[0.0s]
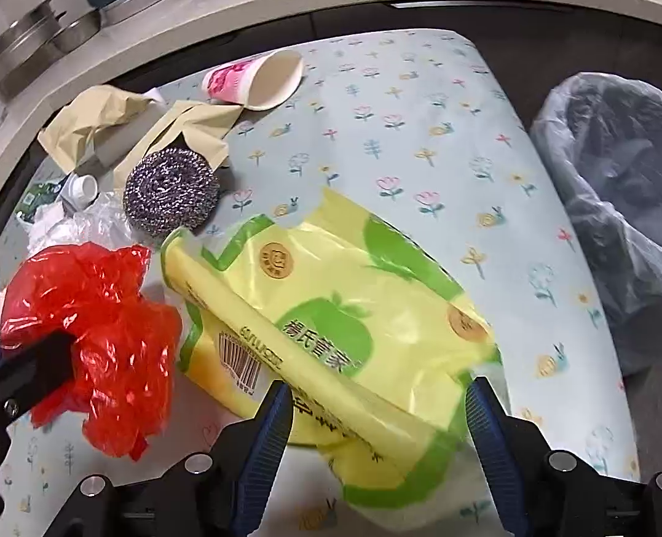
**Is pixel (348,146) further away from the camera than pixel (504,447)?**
yep

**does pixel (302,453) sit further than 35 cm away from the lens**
nope

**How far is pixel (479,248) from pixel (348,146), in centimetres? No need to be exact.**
13 cm

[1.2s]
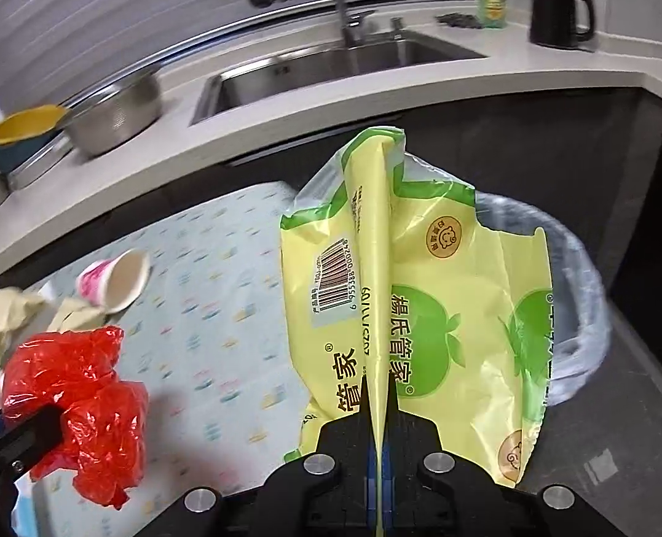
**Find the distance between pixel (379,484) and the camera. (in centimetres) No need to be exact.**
8 cm

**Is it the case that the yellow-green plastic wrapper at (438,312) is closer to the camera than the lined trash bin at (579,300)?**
yep

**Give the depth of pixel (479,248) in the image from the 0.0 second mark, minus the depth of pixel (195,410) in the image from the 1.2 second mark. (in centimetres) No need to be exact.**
-7 cm

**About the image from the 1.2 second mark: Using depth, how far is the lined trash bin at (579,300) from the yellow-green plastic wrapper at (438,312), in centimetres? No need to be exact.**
24 cm

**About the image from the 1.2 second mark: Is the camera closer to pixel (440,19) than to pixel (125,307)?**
nope

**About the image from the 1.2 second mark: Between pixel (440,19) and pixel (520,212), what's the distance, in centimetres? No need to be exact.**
89 cm

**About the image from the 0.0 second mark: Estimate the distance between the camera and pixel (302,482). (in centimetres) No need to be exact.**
16 cm

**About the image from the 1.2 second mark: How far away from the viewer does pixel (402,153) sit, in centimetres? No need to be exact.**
14 cm

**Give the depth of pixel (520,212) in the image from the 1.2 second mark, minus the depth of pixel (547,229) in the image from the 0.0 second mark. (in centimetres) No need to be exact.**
16 cm

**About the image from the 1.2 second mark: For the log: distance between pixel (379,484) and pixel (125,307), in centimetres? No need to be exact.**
41 cm

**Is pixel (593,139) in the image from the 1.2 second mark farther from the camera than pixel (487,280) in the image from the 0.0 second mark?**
yep

